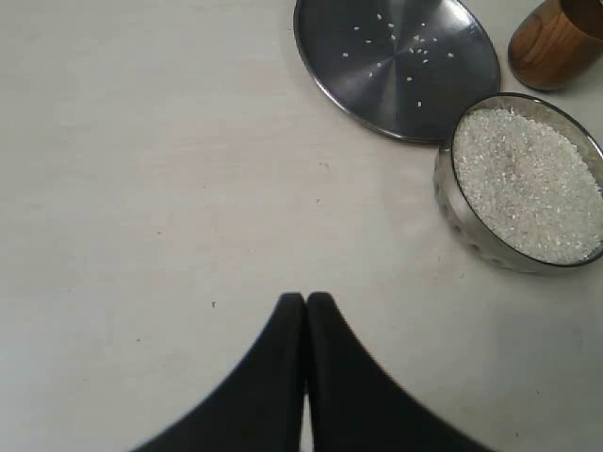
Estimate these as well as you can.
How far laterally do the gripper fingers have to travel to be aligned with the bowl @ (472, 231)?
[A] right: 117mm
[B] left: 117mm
[A] right: 117mm
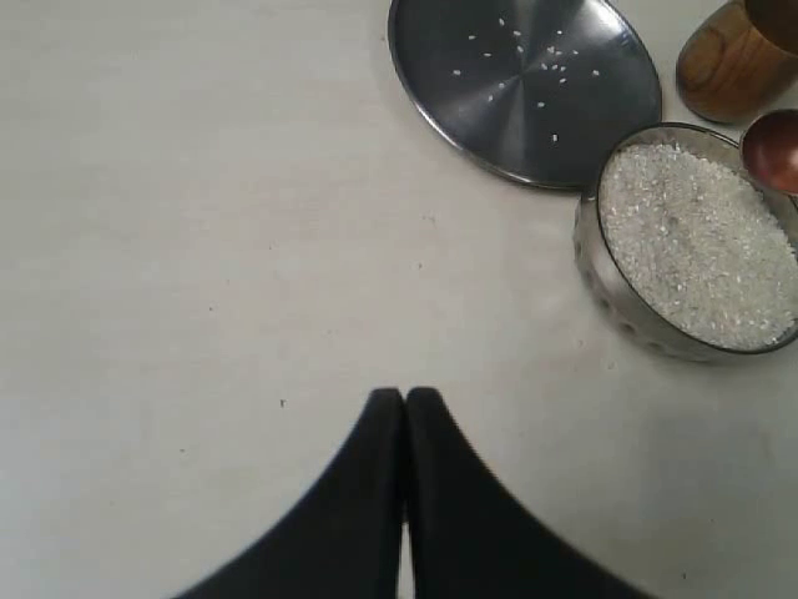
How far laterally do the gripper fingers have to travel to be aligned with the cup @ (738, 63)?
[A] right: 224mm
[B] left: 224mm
[A] right: 224mm
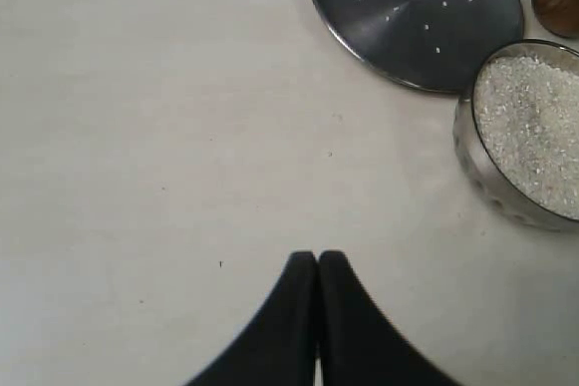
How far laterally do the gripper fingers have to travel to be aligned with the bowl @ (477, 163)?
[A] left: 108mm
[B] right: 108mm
[B] right: 108mm
